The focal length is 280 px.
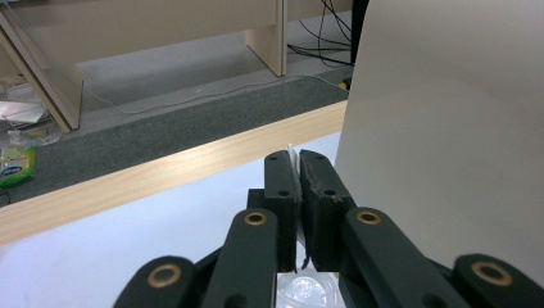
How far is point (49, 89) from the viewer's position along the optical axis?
1257 mm

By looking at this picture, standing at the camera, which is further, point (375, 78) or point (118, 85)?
point (118, 85)

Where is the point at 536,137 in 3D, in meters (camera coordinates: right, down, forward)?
(0.100, -0.006, 0.104)

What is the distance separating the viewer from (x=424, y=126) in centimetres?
15.2

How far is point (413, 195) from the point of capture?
6.98 inches

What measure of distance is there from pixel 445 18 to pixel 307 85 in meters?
1.623

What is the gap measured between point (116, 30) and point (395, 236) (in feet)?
4.881

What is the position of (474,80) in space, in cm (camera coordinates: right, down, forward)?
(8.7, -3.2, 12.0)

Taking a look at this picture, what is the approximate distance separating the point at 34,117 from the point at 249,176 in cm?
164.5

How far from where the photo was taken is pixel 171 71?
1869 mm

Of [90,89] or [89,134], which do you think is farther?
[90,89]

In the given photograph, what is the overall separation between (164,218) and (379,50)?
235mm

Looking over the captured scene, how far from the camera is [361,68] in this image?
18.3cm

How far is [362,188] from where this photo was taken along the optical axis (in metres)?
0.228

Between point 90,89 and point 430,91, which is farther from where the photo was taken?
point 90,89

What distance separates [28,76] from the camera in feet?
3.897

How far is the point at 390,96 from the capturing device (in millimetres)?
168
